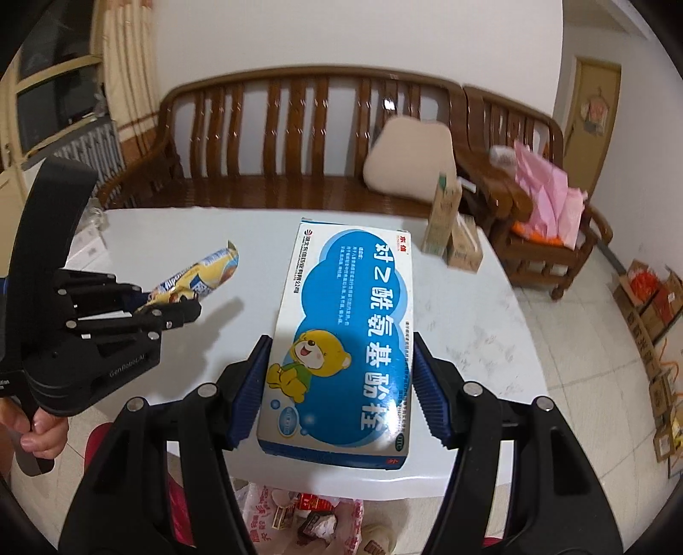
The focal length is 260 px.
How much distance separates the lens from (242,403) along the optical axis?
7.3 centimetres

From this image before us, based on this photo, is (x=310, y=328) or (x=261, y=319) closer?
(x=310, y=328)

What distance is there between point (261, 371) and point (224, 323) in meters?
0.260

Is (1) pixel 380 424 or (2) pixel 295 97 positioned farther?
(2) pixel 295 97

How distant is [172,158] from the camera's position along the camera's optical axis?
47.40 inches

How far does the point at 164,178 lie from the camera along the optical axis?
1230 millimetres

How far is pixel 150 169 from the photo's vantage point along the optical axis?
1.053 metres

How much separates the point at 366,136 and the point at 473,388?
1.299 meters

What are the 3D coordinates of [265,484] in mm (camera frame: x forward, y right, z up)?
(186, -74, -204)

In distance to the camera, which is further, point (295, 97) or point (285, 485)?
point (295, 97)

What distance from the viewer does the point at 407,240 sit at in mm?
132

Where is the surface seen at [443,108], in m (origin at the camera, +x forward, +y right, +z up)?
(1.072, 0.514, 0.840)

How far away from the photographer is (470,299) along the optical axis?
366 mm

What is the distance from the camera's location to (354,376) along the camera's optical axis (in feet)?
0.315

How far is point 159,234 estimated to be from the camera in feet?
1.536

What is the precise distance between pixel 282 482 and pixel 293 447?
0.176m

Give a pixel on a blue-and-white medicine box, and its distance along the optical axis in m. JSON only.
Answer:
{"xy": [346, 337], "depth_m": 0.104}

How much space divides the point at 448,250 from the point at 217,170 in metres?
1.331
